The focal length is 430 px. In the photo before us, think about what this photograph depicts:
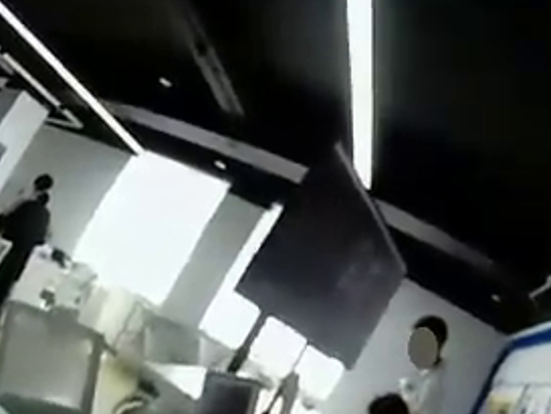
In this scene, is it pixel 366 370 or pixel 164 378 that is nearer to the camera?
pixel 164 378

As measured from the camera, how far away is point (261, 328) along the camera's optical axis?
3.239ft

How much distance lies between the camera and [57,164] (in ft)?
18.51

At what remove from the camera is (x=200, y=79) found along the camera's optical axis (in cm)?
387.2

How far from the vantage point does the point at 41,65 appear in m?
4.65

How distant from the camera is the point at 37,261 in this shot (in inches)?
141.62

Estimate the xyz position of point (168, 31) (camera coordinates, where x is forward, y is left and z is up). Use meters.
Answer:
(3.299, 0.882, 1.522)

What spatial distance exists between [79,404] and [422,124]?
102.86 inches

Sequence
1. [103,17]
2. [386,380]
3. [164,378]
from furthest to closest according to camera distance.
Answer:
[386,380], [103,17], [164,378]

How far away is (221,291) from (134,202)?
1.69m

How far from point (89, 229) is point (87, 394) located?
4.30 meters

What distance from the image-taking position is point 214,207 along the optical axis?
5.19 metres

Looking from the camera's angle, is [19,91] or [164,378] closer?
[164,378]

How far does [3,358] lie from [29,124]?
5.40m

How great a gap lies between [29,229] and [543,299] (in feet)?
14.50

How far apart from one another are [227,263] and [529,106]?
3655 millimetres

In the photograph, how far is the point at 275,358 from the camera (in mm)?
3862

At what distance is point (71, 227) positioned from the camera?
5215 millimetres

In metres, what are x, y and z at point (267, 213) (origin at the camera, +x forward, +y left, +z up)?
(5.117, 0.095, -0.072)

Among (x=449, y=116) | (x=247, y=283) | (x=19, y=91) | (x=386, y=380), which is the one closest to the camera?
(x=247, y=283)

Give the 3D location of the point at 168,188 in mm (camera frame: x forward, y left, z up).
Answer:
(5351, 1345, 277)

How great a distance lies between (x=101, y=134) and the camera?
224.29 inches
